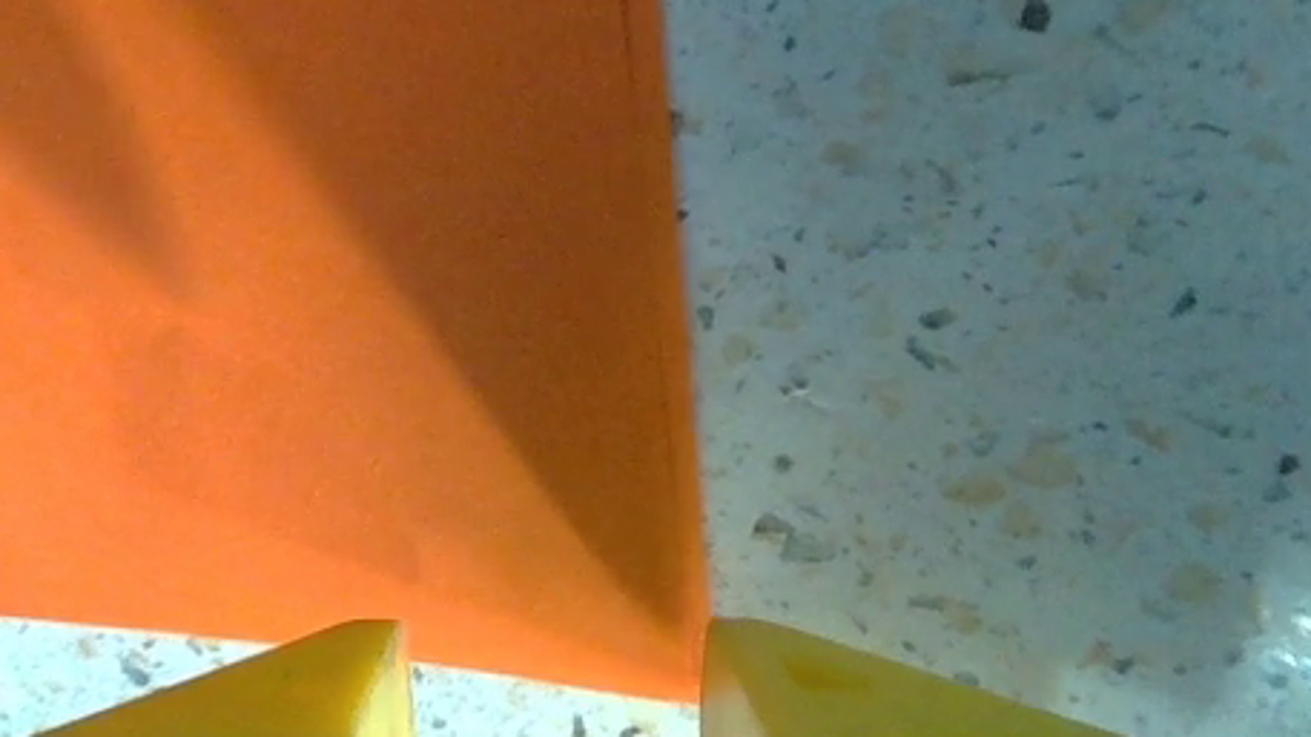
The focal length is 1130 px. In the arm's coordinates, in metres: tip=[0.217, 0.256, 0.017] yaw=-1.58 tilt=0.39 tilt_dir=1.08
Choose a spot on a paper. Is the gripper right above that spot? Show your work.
Paper: at (222, 78)
Spot straight below the gripper: (586, 622)
Offset right in the picture ≈ -0.031 m
Offset up in the picture ≈ 0.048 m
Picture right, in the arm's axes = (cos(yaw), sin(yaw)) = (cos(-1.58), sin(-1.58)) = (-0.009, -1.000)
Picture up, in the arm's axes = (-sin(yaw), cos(yaw)) = (1.000, -0.009)
Move = offset right · picture right + offset up · picture up = -0.031 · (-0.009, -1.000) + 0.048 · (1.000, -0.009) = (0.048, 0.031) m
New position = tip + move = (0.217, 0.256) + (0.048, 0.031) = (0.265, 0.287) m
Length of the move = √(0.048² + 0.031²) = 0.057 m
Lined up (within 0.02 m)? 0.057 ≥ 0.02, so no
